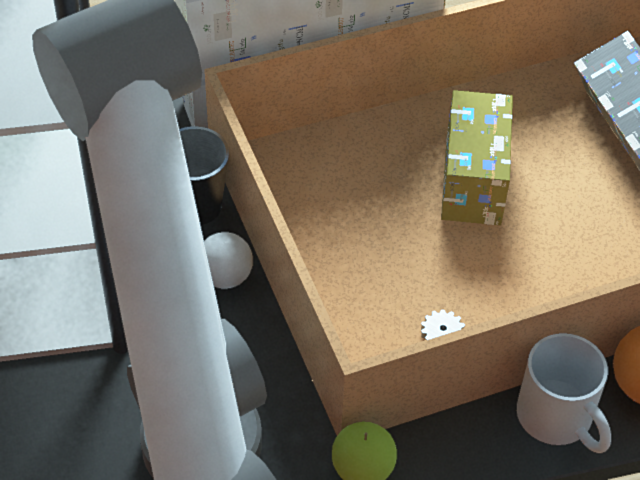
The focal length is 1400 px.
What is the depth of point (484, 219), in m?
1.486
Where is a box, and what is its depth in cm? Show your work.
Pixel: (477, 158)
Edge pixels: (473, 222), (482, 93)
Apparent size = √((482 − 473)² + (222 − 93)²) = 129 px
Physical size ≈ 14.0 cm
Depth = focal length × physical size / apparent size = 1400 × 14.0 / 129 = 151.9 cm
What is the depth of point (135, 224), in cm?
96.5
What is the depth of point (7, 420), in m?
1.338
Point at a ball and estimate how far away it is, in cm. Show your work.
Pixel: (228, 259)
Edge pixels: (224, 232), (236, 285)
Apparent size = √((236 − 224)² + (285 − 232)²) = 54 px
Physical size ≈ 5.5 cm
Depth = focal length × physical size / apparent size = 1400 × 5.5 / 54 = 142.6 cm
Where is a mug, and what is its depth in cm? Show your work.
Pixel: (565, 377)
Edge pixels: (564, 334), (564, 444)
Apparent size = 444 − 334 = 110 px
Physical size ≈ 10.5 cm
Depth = focal length × physical size / apparent size = 1400 × 10.5 / 110 = 133.6 cm
